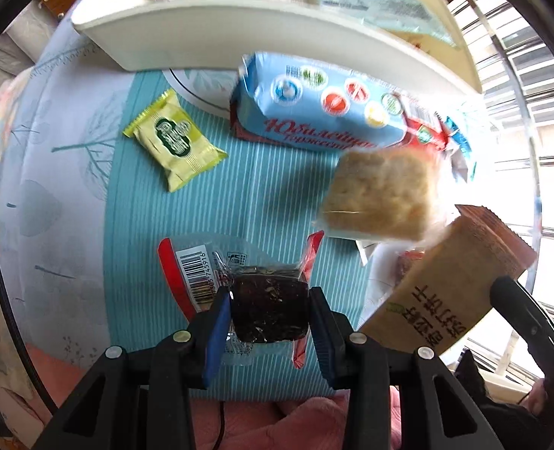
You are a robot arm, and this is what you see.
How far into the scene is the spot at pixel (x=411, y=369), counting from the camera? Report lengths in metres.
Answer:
~0.062 metres
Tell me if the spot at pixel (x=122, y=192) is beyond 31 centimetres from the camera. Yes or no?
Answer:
no
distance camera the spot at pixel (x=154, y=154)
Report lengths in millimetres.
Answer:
~128 millimetres
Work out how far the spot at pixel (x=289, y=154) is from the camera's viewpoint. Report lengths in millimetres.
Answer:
~144 millimetres
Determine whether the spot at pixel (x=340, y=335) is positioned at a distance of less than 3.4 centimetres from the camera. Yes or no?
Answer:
no
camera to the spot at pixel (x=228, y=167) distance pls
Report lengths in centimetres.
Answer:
~13.9 centimetres
